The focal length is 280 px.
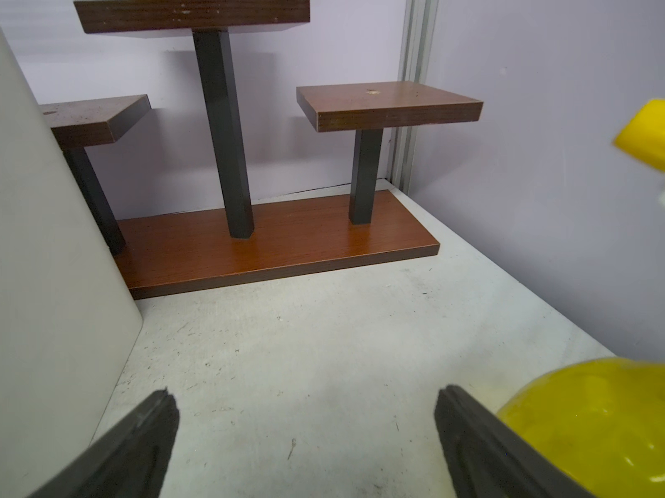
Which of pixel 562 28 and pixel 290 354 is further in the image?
pixel 562 28

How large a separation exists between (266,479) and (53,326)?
0.16m

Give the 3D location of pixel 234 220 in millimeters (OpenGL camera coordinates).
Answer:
(-122, 32, -330)

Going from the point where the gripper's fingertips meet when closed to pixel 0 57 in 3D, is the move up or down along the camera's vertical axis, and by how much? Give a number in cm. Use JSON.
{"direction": "up", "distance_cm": 14.5}

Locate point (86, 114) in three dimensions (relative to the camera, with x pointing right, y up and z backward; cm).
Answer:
(-21.0, 10.7, -21.4)

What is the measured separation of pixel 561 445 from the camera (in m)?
0.12

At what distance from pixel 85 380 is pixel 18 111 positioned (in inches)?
6.35

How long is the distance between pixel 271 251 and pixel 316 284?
0.07m

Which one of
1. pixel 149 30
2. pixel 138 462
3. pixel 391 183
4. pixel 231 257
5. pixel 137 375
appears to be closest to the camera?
pixel 138 462

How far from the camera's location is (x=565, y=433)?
0.12 meters

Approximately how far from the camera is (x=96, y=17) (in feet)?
0.51

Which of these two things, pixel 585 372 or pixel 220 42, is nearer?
pixel 585 372

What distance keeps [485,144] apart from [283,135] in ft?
0.88

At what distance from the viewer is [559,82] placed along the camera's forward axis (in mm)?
278

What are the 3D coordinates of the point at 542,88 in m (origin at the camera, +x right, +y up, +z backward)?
(0.202, 0.146, -0.292)

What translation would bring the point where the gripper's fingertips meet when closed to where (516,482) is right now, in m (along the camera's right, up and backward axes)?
(0.050, 0.001, 0.029)

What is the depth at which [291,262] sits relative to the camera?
1.030ft

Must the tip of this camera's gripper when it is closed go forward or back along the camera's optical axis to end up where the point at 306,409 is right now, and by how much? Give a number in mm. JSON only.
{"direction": "forward", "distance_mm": 110}

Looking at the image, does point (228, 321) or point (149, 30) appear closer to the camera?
point (149, 30)

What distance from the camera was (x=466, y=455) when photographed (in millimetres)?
86

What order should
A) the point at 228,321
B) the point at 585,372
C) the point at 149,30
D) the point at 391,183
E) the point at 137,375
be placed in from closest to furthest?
the point at 585,372 < the point at 149,30 < the point at 137,375 < the point at 228,321 < the point at 391,183

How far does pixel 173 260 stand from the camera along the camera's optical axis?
0.30 meters

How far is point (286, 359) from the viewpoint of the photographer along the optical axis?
237mm

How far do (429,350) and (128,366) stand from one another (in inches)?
10.15

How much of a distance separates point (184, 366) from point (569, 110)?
401mm

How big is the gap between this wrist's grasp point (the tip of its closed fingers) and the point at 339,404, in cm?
13.0

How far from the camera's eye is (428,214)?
1.434 feet
